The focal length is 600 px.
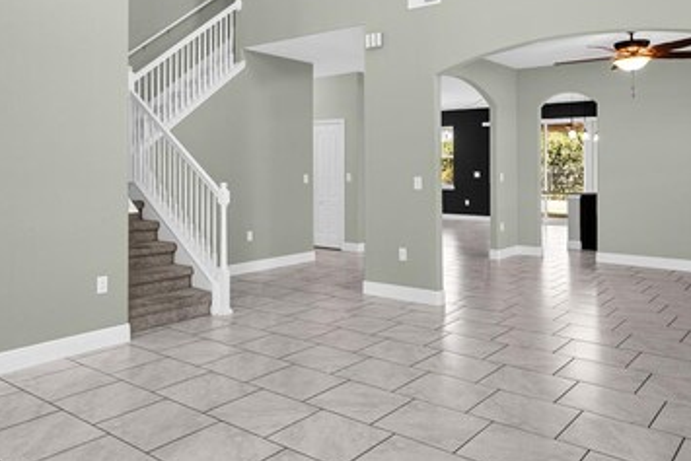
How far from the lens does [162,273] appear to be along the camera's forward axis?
588cm

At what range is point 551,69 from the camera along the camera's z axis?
978 cm

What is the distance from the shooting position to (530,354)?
190 inches

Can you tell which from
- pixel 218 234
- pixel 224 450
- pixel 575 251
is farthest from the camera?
pixel 575 251

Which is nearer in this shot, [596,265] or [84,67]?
[84,67]

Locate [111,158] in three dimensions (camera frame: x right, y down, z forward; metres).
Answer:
(-1.91, -0.59, 4.72)

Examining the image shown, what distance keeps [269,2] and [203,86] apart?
54.5 inches

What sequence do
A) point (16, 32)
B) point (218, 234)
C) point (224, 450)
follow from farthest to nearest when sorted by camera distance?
point (218, 234)
point (16, 32)
point (224, 450)

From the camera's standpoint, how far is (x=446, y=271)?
345 inches

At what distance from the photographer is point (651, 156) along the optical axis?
8.92 metres

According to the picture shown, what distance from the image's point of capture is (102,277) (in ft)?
15.6

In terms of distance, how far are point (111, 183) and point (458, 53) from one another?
3.56m

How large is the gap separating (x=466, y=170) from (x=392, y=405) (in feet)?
45.7

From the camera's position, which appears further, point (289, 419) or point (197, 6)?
point (197, 6)

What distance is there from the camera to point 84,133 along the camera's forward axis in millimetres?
4506

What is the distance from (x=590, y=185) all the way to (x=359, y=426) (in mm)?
10977

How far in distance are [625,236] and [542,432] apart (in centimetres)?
669

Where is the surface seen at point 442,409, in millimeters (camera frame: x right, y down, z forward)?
(560, 1040, 3729)

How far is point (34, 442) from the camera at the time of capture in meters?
3.20

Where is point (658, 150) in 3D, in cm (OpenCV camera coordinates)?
(446, -118, 885)

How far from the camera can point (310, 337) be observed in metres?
5.23

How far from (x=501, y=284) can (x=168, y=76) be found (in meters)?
4.96
